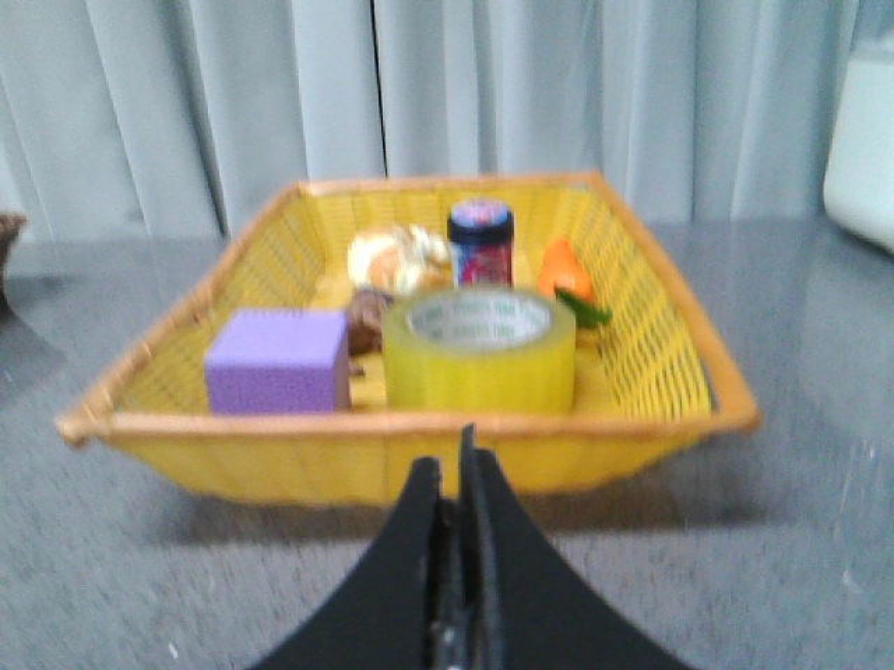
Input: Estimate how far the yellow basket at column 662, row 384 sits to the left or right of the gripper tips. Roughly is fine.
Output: Right by 11cm.
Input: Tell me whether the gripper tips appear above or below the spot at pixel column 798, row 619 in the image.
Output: Above.
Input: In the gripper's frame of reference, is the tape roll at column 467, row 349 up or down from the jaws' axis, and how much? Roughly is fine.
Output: Down by 7cm.
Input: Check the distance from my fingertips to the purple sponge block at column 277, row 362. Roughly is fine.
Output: 22cm.
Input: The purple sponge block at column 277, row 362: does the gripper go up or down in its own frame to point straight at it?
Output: Down.
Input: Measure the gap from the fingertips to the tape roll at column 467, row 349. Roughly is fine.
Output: 24cm.
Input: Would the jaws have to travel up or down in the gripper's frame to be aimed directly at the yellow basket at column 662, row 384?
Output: Down.
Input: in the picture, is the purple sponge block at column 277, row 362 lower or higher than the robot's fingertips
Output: Higher.
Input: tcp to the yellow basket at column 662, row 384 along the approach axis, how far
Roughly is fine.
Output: 22cm.
